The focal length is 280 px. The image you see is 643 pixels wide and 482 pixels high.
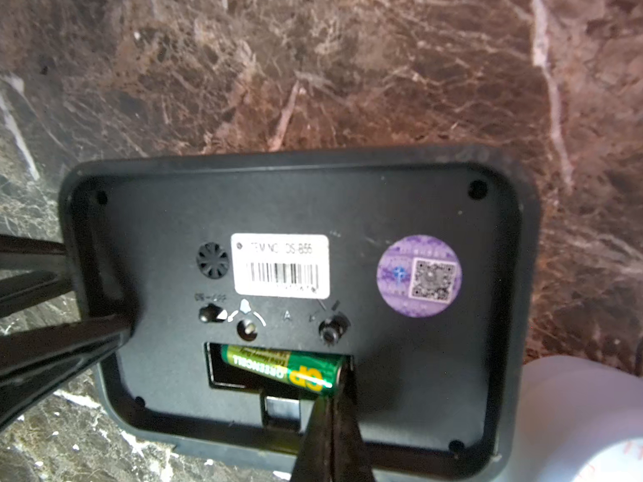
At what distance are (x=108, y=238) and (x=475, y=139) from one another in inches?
5.34

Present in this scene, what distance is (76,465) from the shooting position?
0.620 ft

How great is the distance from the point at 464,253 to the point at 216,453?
0.109 meters

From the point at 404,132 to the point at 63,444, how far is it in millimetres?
272

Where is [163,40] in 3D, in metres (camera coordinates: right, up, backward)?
(-0.066, 0.078, -0.122)

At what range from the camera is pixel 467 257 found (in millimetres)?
77

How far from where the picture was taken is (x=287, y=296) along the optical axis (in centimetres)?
9.1

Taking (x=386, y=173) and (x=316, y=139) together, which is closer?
(x=386, y=173)

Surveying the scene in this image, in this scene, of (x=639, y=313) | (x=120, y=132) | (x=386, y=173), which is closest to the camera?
(x=386, y=173)

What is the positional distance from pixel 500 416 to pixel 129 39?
0.624 ft

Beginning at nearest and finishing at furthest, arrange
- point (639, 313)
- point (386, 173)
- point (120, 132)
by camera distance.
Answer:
point (386, 173)
point (639, 313)
point (120, 132)

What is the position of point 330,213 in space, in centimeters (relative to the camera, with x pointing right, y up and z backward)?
(0.3, 0.7, -8.3)

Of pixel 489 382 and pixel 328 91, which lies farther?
pixel 328 91

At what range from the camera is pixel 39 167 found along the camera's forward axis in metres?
0.148

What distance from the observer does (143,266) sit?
0.100 metres

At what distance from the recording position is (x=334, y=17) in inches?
4.16

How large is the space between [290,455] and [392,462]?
3.5cm

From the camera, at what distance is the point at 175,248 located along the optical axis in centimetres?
9.6

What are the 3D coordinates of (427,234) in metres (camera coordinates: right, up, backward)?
(0.030, 0.002, -0.078)

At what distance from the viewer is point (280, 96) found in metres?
0.115

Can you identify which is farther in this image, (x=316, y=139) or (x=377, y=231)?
(x=316, y=139)

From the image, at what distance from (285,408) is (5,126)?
189 mm

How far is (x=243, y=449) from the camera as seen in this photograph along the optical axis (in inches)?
3.96
